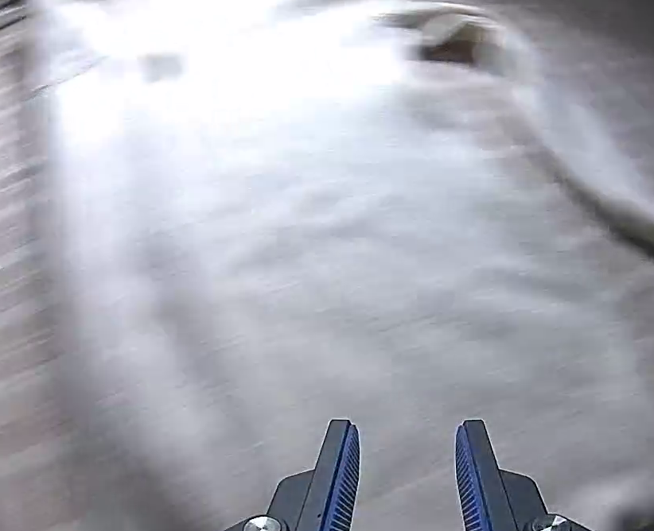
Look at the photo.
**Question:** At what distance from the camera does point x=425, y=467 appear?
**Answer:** It's roughly 6.9 in from the lens.

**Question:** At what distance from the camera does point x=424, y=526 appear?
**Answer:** It's roughly 6.4 in from the lens.

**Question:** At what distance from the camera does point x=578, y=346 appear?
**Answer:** It's roughly 8.3 in from the lens.

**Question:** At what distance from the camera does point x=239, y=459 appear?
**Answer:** It's roughly 6.9 in from the lens.

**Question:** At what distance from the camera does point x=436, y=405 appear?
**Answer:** It's roughly 7.5 in from the lens.

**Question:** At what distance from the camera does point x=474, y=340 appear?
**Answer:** It's roughly 8.2 in from the lens.

